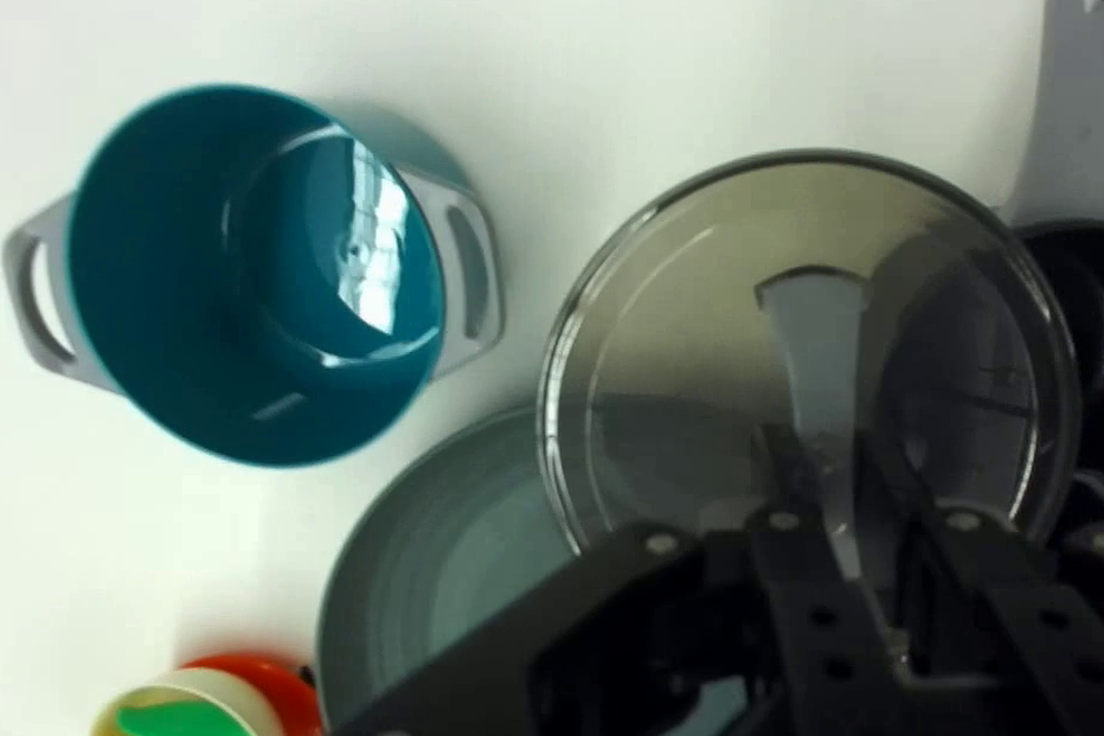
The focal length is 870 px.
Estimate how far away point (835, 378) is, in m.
0.174
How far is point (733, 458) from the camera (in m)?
0.187
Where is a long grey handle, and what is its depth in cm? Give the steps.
Position in the image: (37, 238)
Endpoints: (34, 217), (70, 377)
Span in pixels = √((70 − 34)² + (377 − 217)²) = 164 px
True span ≈ 5.0 cm
Distance from the camera = focal length × true span ÷ span in pixels = 870 × 5.0 ÷ 164 = 26.5 cm
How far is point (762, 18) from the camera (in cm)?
30.7
